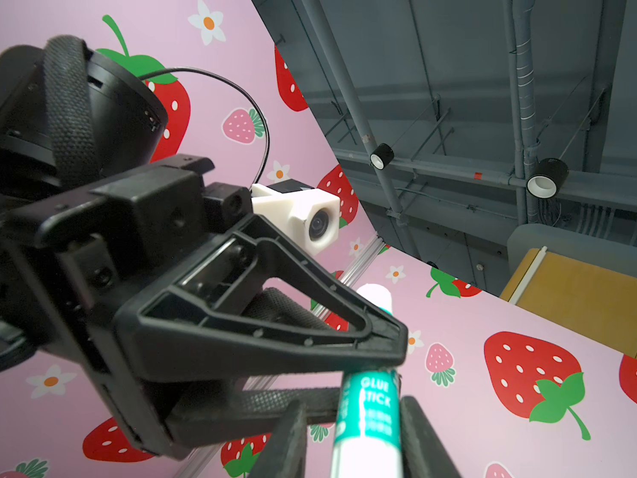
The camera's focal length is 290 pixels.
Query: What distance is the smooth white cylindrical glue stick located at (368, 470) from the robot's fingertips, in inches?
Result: 1.1
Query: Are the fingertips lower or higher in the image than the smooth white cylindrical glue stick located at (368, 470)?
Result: higher
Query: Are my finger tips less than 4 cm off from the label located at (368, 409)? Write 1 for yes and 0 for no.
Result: 1
